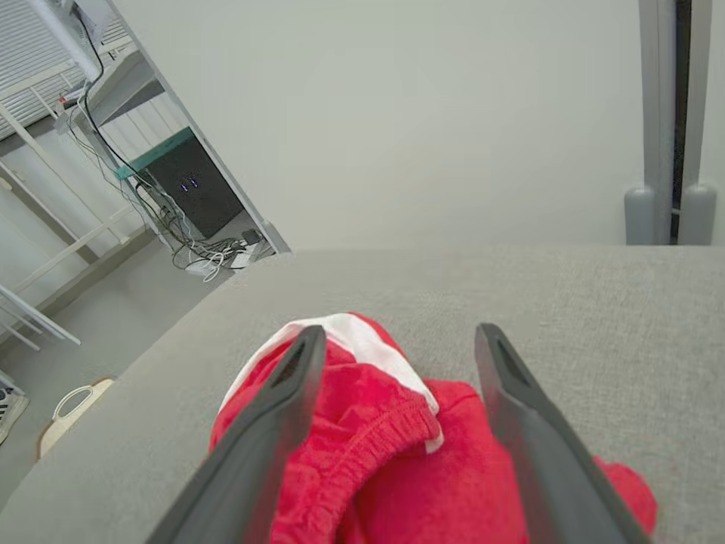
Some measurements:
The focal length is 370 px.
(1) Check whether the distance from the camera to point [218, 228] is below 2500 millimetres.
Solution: Yes
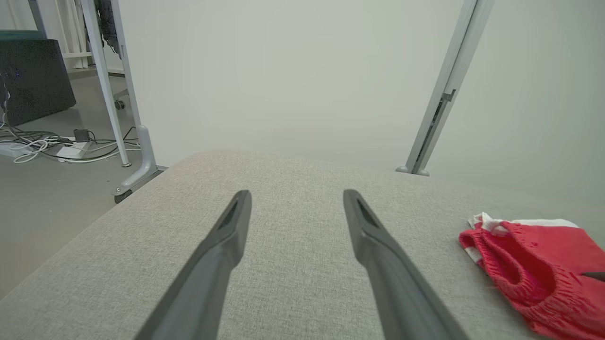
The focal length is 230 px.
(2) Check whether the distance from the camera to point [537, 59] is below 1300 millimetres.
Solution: Yes
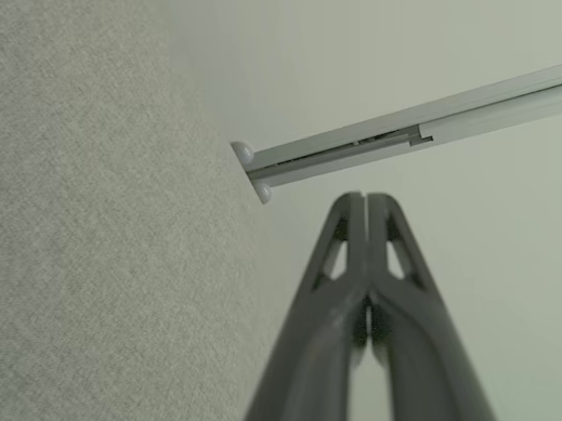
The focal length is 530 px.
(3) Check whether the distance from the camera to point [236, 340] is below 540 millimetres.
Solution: Yes
